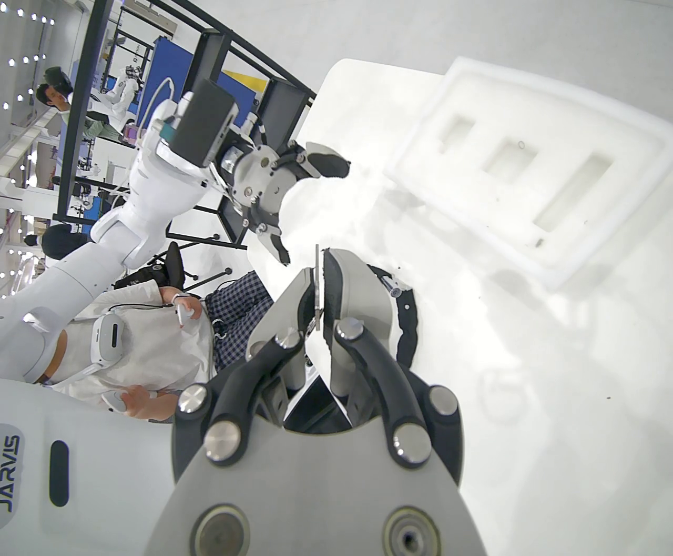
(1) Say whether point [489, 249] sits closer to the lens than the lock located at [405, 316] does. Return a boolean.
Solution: True
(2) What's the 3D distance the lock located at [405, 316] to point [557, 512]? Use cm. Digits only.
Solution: 30.7
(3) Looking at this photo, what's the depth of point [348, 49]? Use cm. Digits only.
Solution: 140.5
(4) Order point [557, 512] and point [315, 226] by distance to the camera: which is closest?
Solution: point [557, 512]
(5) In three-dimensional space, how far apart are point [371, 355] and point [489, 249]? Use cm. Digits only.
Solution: 35.6
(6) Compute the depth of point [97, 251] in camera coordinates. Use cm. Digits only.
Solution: 44.5
